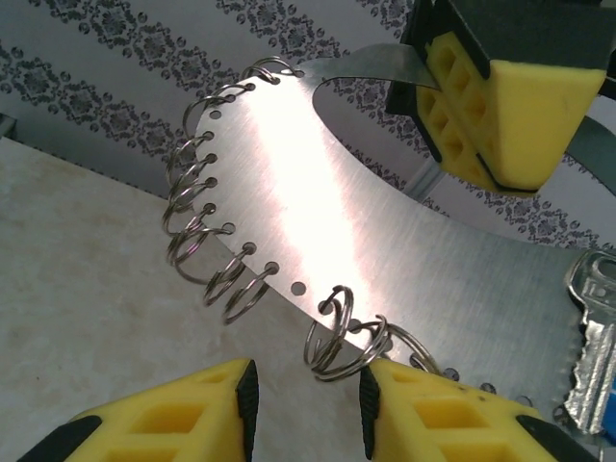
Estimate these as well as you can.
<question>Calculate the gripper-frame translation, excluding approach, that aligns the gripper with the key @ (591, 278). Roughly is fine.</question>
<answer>Right: 0.09 m, up: 0.01 m.</answer>
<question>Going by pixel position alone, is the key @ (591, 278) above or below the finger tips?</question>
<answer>Above.</answer>
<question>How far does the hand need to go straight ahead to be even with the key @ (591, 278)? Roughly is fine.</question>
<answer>0.03 m.</answer>
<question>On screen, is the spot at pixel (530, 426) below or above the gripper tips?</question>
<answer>Below.</answer>
